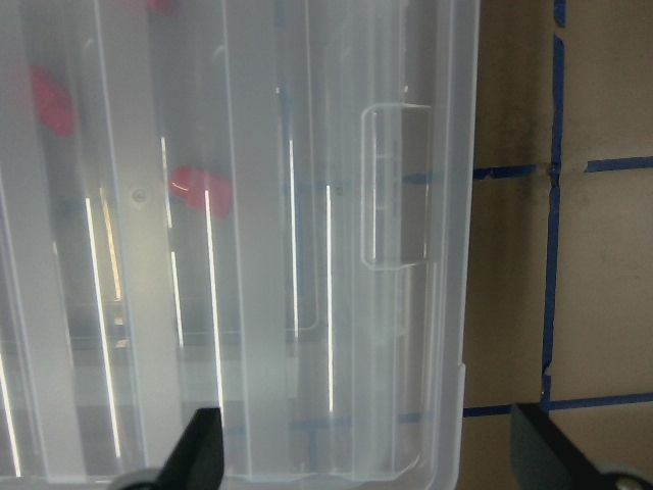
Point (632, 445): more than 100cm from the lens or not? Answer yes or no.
No.
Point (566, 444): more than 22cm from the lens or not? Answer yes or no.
No.
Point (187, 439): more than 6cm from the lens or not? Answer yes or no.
Yes.
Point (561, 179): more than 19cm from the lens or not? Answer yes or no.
Yes.
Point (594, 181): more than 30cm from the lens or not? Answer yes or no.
Yes.
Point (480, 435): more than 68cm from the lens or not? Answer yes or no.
No.
